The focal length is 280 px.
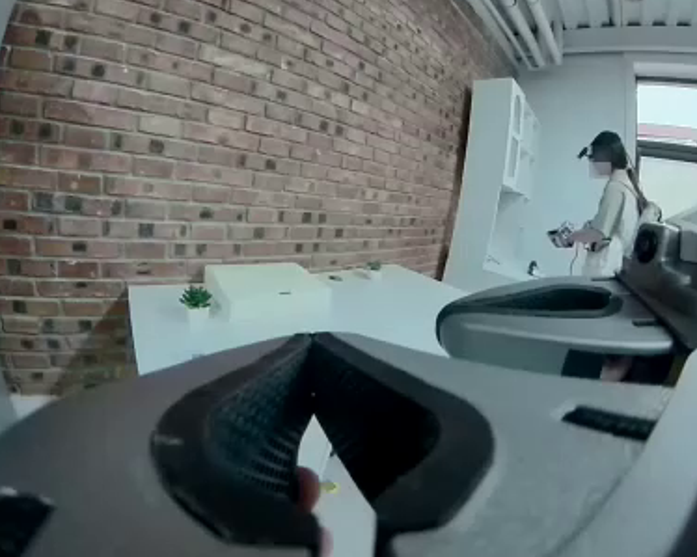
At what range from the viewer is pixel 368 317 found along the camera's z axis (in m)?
0.874

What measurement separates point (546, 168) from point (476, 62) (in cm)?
128.6

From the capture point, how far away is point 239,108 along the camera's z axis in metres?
0.704

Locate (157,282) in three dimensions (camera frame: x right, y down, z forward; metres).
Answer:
(-0.566, 0.038, 0.747)

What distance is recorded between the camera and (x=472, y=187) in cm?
164.1

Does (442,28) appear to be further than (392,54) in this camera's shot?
Yes

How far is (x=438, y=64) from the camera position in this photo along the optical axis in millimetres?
1292

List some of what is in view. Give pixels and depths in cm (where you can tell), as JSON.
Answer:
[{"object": "table", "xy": [397, 304], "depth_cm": 100.8}, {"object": "person", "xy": [612, 205]}]

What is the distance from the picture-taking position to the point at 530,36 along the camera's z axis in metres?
1.545

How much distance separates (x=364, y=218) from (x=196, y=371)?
122.2 cm

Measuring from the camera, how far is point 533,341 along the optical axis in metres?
0.111

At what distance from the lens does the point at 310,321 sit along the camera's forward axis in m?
0.789

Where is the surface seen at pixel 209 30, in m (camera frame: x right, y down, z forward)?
(-0.391, -0.694, 0.536)

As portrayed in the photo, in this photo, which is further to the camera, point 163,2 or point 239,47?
point 239,47

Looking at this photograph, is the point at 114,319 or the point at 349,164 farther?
the point at 349,164

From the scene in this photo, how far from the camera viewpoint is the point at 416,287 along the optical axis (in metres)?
1.210

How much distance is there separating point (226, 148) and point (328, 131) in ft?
1.367

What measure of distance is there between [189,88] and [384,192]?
0.958 m
